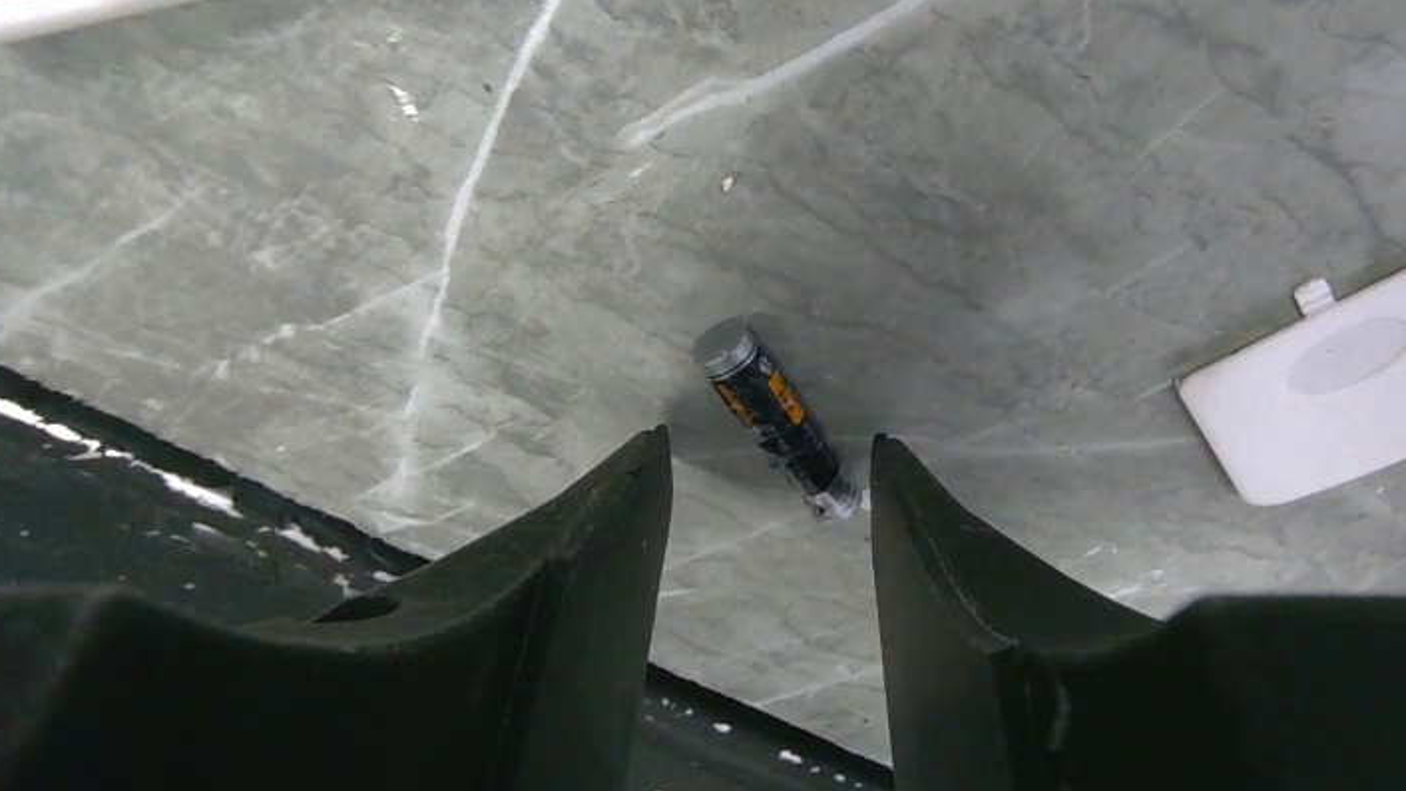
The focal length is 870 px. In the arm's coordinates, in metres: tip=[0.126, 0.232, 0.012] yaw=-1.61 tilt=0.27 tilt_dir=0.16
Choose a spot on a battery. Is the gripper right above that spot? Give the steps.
Battery: pixel (733, 357)
Where the gripper would land: (766, 449)
Error right in the picture ≈ -0.005 m
Error up in the picture ≈ 0.020 m
Picture right, in the arm's axes = (cos(yaw), sin(yaw)) = (cos(-1.61), sin(-1.61)) = (-0.039, -0.999)
Picture up, in the arm's axes = (-sin(yaw), cos(yaw)) = (0.999, -0.039)
Move = error right * picture right + error up * picture up = -0.005 * (-0.039, -0.999) + 0.020 * (0.999, -0.039) = (0.020, 0.004) m
Target = tip + move = (0.126, 0.232) + (0.020, 0.004) = (0.146, 0.236) m
Distance to move = sqrt(0.020^2 + 0.004^2) = 0.02040 m
Lined up (within 0.02 m)? 0.02040 >= 0.02, so no
